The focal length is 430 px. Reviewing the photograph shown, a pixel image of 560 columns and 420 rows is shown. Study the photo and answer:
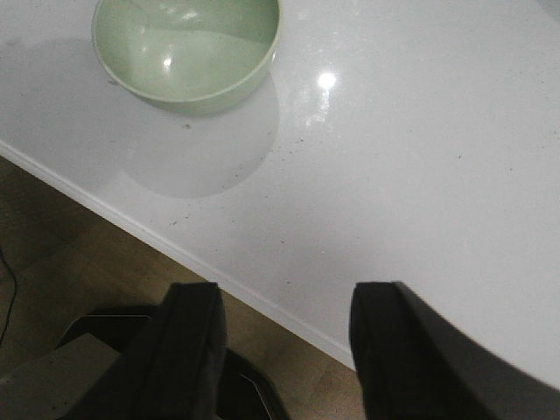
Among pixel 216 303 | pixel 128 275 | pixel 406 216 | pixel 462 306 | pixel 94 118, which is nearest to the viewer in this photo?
pixel 216 303

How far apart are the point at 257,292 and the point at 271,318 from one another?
0.065 feet

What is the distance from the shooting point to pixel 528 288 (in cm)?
29.6

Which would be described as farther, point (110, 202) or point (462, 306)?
point (110, 202)

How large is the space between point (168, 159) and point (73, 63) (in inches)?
4.92

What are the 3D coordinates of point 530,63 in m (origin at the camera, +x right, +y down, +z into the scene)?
(0.203, -0.109, 0.348)

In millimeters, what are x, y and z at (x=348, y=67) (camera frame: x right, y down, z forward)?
(59, -108, 354)

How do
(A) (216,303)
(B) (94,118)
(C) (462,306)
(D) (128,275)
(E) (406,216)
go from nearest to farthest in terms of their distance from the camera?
(A) (216,303), (C) (462,306), (E) (406,216), (B) (94,118), (D) (128,275)

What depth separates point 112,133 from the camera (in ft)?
1.13

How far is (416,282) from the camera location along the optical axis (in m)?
0.30

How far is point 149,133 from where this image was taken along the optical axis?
13.51 inches

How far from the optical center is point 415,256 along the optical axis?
305mm

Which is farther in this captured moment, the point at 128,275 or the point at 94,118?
the point at 128,275

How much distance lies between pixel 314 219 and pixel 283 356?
762 millimetres

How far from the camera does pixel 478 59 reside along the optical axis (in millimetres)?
352

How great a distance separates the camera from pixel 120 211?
32.5 cm

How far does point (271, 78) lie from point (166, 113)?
0.09 metres

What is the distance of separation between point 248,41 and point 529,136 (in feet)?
0.76

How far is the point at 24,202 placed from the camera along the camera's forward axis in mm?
1101

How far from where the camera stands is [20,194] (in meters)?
1.11

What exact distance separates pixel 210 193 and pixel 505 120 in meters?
0.23

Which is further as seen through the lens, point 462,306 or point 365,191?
point 365,191

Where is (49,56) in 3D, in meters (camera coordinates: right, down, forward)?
(-0.194, -0.122, 0.370)
